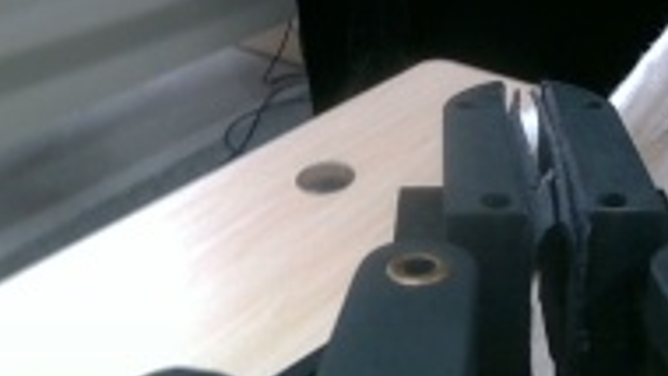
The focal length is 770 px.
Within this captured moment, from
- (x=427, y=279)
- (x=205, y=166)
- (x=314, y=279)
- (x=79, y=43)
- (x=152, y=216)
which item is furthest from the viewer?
(x=205, y=166)

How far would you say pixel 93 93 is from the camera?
5.949 ft

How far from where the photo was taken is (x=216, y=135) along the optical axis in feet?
6.98

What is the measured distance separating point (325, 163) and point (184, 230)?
0.13m

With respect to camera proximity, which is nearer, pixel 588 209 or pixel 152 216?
pixel 588 209

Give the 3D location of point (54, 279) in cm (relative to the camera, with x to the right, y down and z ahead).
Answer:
(-19.3, 6.2, 58.5)

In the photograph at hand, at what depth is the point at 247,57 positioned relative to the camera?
254.1cm

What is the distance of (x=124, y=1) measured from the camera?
179.0cm

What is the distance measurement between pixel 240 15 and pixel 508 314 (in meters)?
2.06

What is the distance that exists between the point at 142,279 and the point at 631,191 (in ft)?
1.73

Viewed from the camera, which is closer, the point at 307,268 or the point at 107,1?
the point at 307,268

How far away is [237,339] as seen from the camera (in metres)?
0.51

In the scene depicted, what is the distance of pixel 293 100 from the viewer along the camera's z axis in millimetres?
2311

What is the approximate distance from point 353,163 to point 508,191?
0.60 metres

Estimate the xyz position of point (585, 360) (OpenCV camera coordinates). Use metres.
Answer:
(0.026, 0.018, 0.078)

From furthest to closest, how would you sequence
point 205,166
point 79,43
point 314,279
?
point 205,166
point 79,43
point 314,279

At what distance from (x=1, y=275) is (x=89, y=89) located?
431 mm

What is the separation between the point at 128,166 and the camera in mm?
2021

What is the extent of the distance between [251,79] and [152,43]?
54.9 centimetres

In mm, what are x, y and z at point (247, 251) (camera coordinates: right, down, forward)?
(-60, 45, 587)

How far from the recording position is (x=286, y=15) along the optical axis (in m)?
2.19

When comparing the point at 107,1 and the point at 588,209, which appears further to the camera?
the point at 107,1

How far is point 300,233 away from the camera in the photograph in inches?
23.47
